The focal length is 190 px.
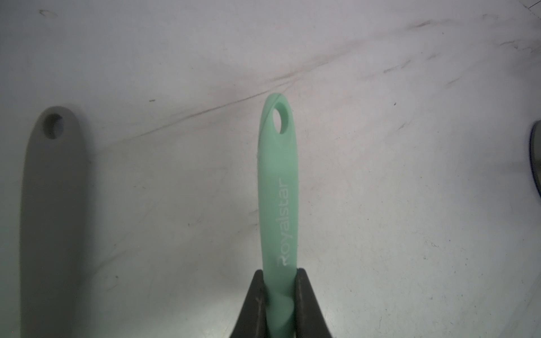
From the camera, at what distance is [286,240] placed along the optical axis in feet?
0.247

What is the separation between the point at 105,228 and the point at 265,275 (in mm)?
84

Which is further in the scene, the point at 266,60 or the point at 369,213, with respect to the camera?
the point at 369,213

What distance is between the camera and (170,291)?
0.103 metres

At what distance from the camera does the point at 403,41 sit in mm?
196

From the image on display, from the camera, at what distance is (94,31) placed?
3.92 inches

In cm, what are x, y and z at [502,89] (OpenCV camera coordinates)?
(32.2, -11.0, 27.3)

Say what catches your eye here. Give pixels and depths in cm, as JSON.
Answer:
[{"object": "spatula", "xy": [277, 190], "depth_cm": 7.6}]

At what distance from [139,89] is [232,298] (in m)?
0.125

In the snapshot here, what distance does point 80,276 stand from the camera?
8.9cm

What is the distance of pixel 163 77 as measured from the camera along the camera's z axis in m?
0.110

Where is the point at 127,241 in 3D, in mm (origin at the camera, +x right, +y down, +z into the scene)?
(-79, 35, 98)

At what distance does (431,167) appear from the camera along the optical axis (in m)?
0.196

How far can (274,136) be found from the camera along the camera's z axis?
0.255ft

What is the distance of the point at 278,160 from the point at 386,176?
13.5 cm

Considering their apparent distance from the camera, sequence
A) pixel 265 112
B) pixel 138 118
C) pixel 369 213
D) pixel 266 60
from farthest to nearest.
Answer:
1. pixel 369 213
2. pixel 266 60
3. pixel 138 118
4. pixel 265 112

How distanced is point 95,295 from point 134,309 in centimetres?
1.9

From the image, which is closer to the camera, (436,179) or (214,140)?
(214,140)
